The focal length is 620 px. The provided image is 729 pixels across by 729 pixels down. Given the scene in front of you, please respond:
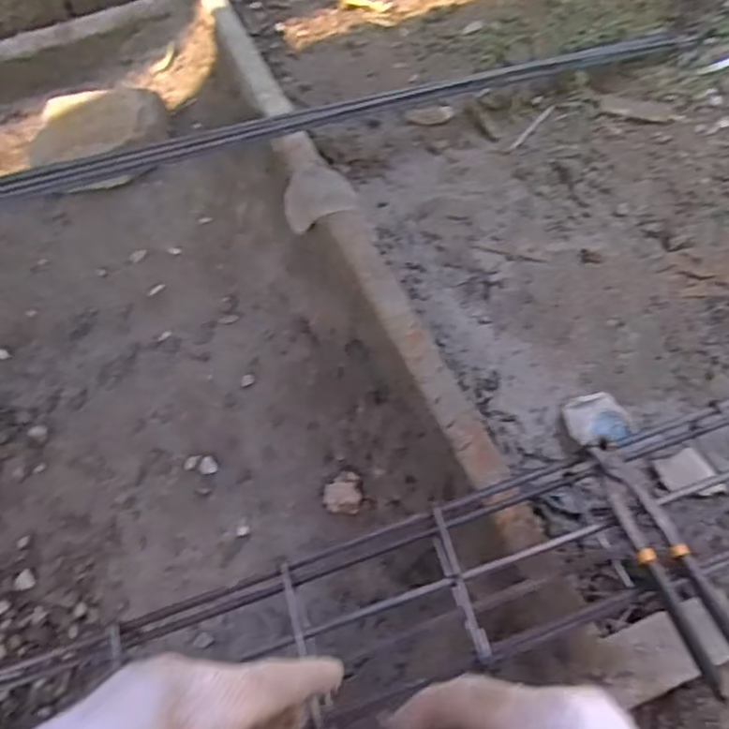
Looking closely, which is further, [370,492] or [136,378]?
[136,378]

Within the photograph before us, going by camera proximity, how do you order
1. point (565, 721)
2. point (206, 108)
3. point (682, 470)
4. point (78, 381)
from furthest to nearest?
point (206, 108)
point (78, 381)
point (682, 470)
point (565, 721)

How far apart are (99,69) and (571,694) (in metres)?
1.611

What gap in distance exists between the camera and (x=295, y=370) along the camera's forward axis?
105.0 centimetres

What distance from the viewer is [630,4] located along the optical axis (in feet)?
4.506

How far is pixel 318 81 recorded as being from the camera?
1.371 metres

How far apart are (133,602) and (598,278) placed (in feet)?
2.800

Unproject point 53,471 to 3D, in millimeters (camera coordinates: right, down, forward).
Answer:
(-514, 177, 1032)

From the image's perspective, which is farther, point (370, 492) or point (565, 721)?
point (370, 492)

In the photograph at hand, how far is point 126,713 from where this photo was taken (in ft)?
0.890

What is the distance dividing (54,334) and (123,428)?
26.2 centimetres

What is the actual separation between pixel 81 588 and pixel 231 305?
52.6cm

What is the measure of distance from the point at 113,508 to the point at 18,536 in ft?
0.512

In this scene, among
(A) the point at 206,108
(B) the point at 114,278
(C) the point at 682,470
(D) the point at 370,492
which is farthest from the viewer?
(A) the point at 206,108

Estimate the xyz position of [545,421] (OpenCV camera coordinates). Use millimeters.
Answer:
(253, 79, 869)

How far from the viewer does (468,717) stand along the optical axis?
292 mm

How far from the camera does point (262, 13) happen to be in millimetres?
1479

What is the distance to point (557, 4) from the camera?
1.380 metres

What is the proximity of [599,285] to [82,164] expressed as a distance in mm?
907

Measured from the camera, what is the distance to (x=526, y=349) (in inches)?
36.86

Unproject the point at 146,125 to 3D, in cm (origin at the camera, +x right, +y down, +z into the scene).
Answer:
(-46.6, -51.2, 133.3)

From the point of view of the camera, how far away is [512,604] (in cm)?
64.8
